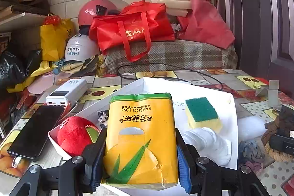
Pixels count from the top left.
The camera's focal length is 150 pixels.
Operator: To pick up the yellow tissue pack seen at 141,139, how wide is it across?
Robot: 4.6 cm.
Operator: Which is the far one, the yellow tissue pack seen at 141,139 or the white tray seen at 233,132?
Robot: The white tray.
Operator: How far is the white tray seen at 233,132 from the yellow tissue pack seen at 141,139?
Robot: 18.7 cm.
